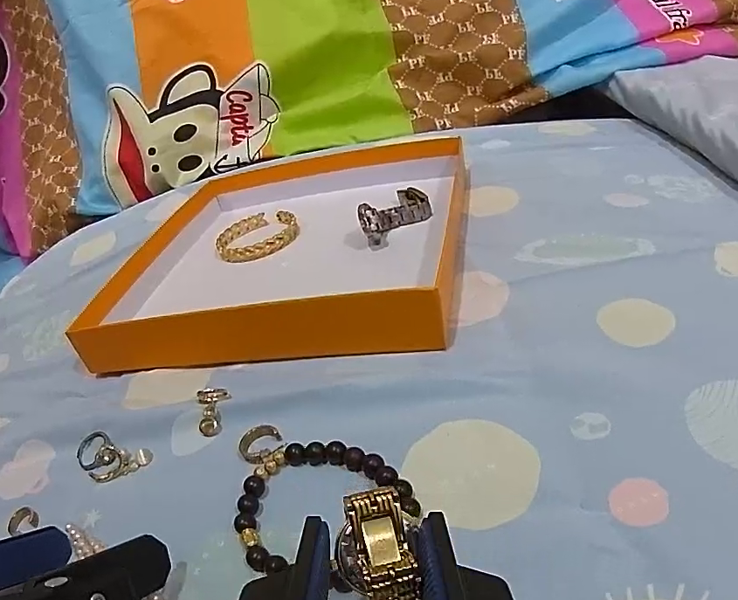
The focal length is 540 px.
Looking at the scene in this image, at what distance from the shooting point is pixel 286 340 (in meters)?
0.241

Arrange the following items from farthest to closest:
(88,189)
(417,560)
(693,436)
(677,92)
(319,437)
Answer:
(88,189)
(677,92)
(319,437)
(693,436)
(417,560)

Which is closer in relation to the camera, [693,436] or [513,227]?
[693,436]

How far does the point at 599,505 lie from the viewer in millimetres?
150

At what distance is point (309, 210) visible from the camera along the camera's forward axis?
0.396m

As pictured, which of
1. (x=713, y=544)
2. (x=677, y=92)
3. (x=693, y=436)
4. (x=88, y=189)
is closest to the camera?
(x=713, y=544)

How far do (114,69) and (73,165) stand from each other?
0.453ft

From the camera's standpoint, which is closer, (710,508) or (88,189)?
(710,508)

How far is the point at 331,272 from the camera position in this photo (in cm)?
31.2

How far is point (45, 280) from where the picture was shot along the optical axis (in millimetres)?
459

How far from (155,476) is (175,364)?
0.072m

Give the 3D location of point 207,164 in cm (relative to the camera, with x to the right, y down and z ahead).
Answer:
(-17.6, -15.4, 57.0)

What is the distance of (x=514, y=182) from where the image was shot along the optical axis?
363mm

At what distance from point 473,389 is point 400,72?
1.386 ft

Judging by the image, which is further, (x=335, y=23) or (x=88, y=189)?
(x=88, y=189)

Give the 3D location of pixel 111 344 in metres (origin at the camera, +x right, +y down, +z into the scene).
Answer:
(-0.138, 0.019, 0.268)

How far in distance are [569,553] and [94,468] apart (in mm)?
207

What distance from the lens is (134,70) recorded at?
0.540 meters

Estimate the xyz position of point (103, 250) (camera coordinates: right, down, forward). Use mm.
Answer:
(-245, -55, 462)

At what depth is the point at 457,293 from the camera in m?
0.259

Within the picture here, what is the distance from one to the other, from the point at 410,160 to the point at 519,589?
319mm

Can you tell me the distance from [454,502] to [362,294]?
3.63 inches

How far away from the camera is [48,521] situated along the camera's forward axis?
7.84 inches
